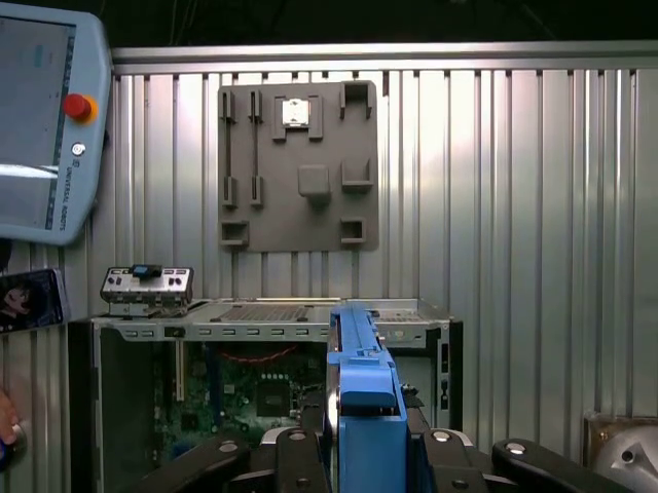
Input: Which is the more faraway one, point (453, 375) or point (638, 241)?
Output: point (638, 241)
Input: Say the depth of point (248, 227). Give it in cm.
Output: roughly 52.3cm
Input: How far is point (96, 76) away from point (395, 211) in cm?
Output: roughly 41.4cm
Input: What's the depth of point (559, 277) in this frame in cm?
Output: roughly 52.7cm
